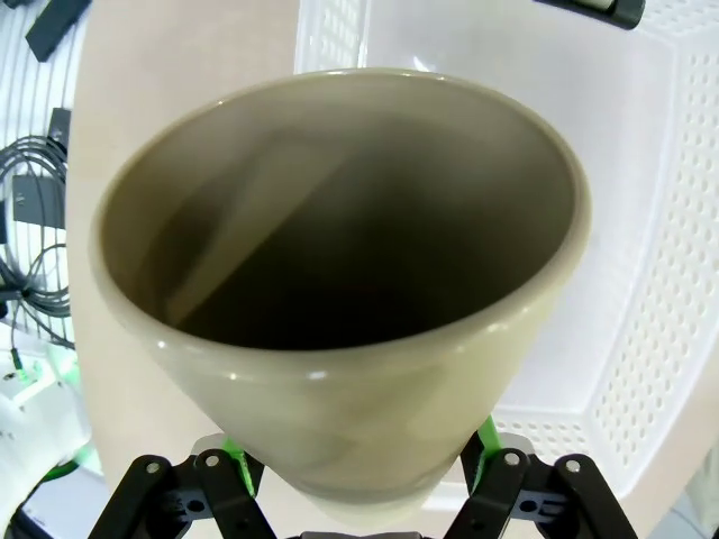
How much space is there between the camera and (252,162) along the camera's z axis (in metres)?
0.102

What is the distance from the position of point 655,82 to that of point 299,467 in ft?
0.895

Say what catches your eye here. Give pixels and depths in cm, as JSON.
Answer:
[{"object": "basket", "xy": [663, 281], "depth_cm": 19.9}]

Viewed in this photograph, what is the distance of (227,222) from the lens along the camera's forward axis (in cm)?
10.5

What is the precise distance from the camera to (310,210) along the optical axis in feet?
0.383

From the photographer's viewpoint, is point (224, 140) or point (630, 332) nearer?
point (224, 140)

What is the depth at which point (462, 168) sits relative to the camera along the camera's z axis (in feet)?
0.323

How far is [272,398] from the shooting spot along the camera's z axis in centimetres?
4.9

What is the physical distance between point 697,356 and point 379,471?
18.7 cm

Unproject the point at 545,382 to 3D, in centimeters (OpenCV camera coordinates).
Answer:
(12.4, 6.7, 25.0)

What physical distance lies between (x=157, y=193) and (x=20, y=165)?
47.8 centimetres

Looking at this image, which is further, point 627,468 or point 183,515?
point 627,468

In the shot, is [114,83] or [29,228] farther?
[29,228]

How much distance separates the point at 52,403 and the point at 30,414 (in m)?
0.041

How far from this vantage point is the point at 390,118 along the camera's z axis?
0.100m

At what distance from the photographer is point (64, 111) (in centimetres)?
33.8

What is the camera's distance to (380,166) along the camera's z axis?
0.109m

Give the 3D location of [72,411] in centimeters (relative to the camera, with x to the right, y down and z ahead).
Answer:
(-40.8, 18.2, 45.2)
